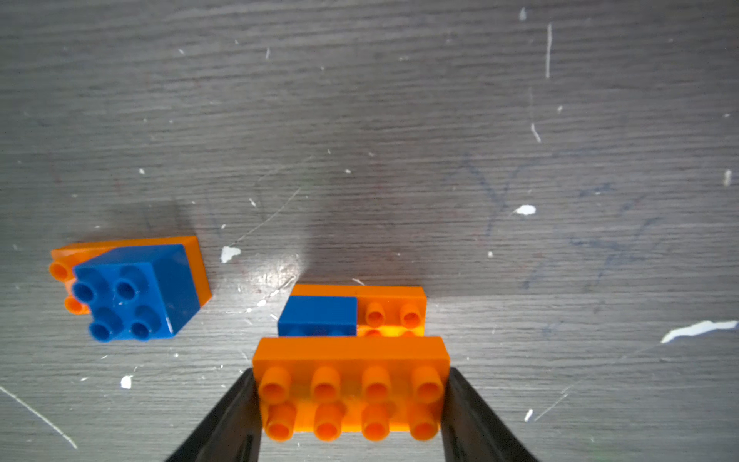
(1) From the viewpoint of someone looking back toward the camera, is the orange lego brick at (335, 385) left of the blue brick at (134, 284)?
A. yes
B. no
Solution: A. yes
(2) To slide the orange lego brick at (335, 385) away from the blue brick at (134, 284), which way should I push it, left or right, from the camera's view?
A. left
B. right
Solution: B. right
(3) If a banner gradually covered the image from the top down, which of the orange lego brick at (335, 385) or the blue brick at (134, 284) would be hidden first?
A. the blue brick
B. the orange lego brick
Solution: A. the blue brick
